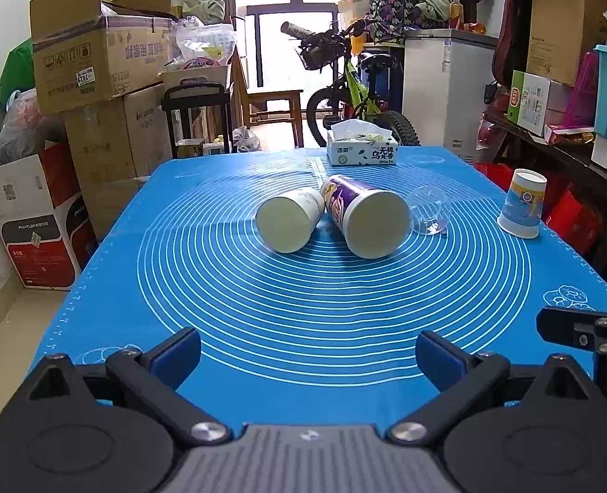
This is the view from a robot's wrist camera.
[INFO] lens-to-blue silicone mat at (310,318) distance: 0.317 m
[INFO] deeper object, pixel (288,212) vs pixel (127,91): pixel (127,91)
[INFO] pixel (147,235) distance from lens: 0.458 m
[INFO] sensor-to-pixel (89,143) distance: 0.851 m
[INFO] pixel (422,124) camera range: 1.750 m
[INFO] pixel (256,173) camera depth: 0.639 m
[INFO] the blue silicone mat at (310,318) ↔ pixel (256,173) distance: 0.395 m
